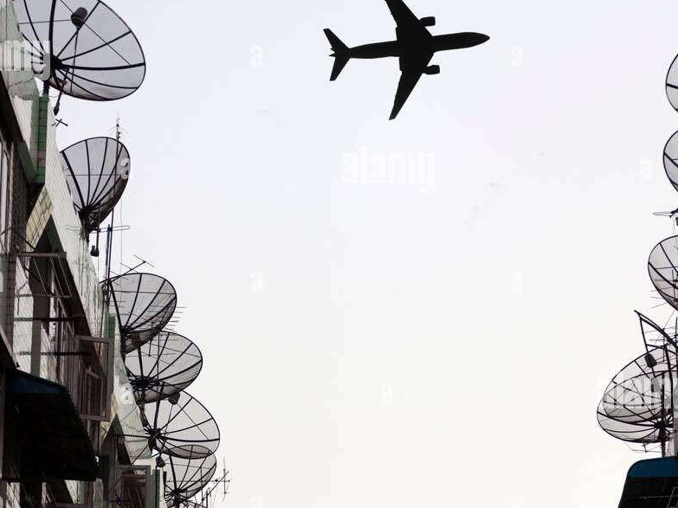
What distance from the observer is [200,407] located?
61.1m

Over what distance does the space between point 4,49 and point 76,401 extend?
1517cm

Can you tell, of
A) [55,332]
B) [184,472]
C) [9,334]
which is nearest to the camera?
[9,334]

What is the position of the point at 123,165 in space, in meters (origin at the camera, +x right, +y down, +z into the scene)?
(-5.47, -2.24, 49.49)

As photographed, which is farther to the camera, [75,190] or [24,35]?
[75,190]

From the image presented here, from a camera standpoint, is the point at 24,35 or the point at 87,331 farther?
the point at 87,331

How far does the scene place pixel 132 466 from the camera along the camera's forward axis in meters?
56.7

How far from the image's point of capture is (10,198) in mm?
39100

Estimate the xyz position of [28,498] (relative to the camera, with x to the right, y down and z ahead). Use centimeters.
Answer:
(-685, 538, 4319)

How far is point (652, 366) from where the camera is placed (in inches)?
2605

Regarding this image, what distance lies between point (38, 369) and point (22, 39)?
7.91 meters

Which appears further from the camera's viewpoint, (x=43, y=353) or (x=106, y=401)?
(x=106, y=401)

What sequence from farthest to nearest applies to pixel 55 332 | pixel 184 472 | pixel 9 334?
1. pixel 184 472
2. pixel 55 332
3. pixel 9 334

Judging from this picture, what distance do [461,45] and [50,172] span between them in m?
14.7

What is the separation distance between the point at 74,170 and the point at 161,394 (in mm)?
13015

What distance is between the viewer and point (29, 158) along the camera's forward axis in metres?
39.8

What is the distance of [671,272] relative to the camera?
193ft

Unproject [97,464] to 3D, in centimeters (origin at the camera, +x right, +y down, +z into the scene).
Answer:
(-541, 471, 4383)

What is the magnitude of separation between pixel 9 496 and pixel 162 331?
19.5 metres

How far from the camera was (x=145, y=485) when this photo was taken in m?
58.6

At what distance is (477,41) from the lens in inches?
2084

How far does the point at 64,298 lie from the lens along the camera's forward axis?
42132mm

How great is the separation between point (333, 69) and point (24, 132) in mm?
21572
